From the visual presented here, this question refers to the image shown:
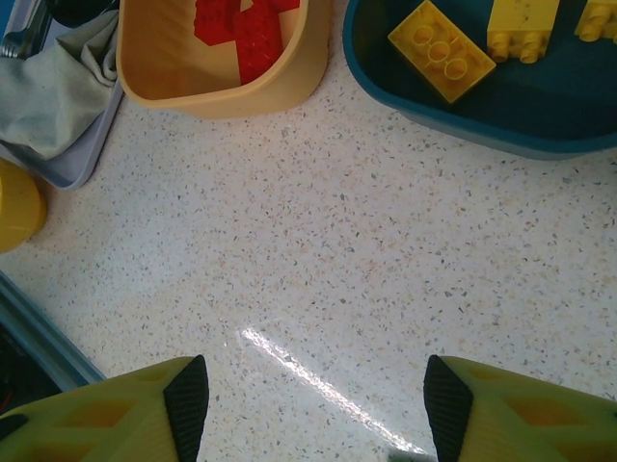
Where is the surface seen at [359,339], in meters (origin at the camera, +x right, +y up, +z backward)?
(0.034, -0.072, -0.261)

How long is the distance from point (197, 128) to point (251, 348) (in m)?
0.196

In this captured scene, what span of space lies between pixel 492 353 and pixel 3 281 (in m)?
0.525

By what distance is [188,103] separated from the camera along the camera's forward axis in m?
0.253

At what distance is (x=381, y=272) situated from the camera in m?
0.258

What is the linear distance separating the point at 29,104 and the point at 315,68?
13.69 inches

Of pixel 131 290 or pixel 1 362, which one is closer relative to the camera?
pixel 131 290

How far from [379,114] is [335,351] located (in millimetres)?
171

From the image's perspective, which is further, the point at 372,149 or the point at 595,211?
the point at 372,149

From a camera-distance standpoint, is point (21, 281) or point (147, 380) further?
point (21, 281)

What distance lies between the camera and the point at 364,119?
0.270 m

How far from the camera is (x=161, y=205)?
0.347 m

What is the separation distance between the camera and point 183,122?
1.123 feet

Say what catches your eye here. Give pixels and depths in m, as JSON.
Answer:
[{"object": "bare speckled bench", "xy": [318, 241], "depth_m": 0.279}]

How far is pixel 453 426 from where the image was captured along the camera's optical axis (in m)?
0.076

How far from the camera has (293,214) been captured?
0.289 meters

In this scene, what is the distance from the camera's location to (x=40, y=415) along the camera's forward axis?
63 millimetres

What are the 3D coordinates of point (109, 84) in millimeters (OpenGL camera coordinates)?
(-193, 146, -361)
